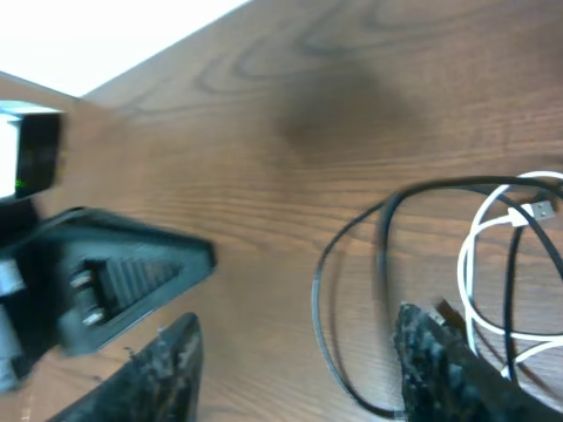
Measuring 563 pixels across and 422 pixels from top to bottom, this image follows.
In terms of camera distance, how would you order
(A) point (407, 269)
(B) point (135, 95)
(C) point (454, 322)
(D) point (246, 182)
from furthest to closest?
(B) point (135, 95)
(D) point (246, 182)
(A) point (407, 269)
(C) point (454, 322)

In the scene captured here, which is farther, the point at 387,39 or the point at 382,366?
the point at 387,39

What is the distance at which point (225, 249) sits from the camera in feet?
1.601

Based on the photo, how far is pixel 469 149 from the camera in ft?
1.012

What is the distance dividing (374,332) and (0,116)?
0.308m

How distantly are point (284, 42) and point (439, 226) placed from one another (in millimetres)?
302

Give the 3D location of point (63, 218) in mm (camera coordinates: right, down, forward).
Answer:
(-120, 4, 211)

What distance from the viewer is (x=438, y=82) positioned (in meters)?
0.335

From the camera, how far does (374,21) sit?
38.9cm

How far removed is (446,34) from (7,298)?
0.373 metres

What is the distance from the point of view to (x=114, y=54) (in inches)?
28.34

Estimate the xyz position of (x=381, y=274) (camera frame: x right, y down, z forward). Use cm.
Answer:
(9.1, 5.8, 34.3)

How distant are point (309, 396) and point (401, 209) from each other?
20.5 cm

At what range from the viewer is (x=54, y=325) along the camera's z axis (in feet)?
0.618

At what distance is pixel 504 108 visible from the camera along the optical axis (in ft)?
0.967

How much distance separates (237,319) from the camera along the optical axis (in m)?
0.457

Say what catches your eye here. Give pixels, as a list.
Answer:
- white cable (466, 276)
- black cable (318, 306)

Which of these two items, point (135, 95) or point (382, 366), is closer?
point (382, 366)
